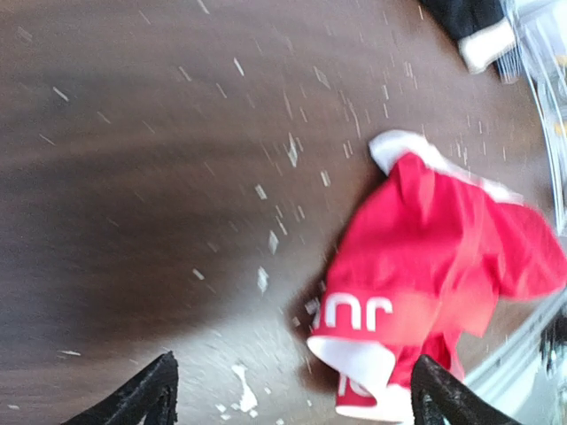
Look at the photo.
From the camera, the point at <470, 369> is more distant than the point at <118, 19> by 12.6 centimetres.
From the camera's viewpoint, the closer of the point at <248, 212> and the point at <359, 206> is the point at <248, 212>.
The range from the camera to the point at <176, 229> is 14.8 centimetres.
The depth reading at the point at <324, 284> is 18.5 centimetres.
